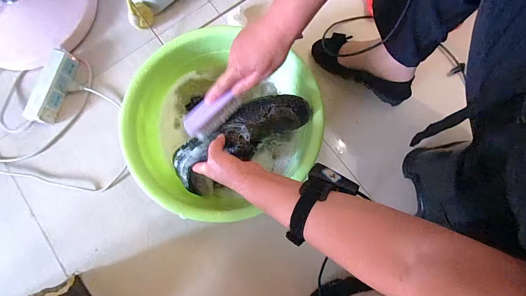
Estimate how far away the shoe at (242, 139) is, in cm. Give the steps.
Opposite edges: (183, 185), (301, 96)
Physical size parallel to the image plane ≈ 25.7 cm
Apparent size = √((301 − 183)² + (185 − 96)²) = 148 px
Focal length ≈ 290 px
Distance from the camera = focal length × physical size ÷ apparent size = 290 × 25.7 ÷ 148 = 50.4 cm
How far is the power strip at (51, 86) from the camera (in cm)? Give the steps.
Opposite edges: (69, 53), (30, 120)
Physical size parallel to the image plane ≈ 17.8 cm
Apparent size = √((69 − 30)² + (120 − 53)²) = 78 px
Distance from the camera = focal length × physical size ÷ apparent size = 290 × 17.8 ÷ 78 = 66.2 cm
